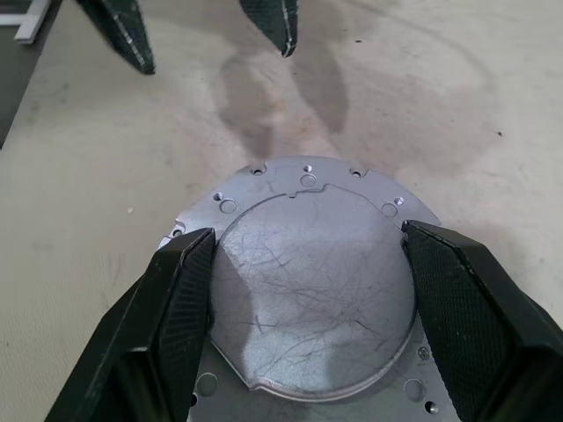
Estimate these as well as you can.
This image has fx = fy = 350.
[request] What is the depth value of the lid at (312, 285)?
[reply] 94 mm.
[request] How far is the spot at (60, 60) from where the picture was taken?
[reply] 185 mm.
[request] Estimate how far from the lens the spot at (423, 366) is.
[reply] 87 mm.
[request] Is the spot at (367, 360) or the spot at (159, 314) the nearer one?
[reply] The spot at (159, 314).
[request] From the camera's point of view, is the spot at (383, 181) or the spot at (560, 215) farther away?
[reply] The spot at (560, 215).
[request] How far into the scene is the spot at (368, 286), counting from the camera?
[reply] 95 mm.
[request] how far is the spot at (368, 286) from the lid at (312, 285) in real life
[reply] 15 mm.
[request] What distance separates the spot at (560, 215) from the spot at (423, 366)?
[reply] 102 mm.
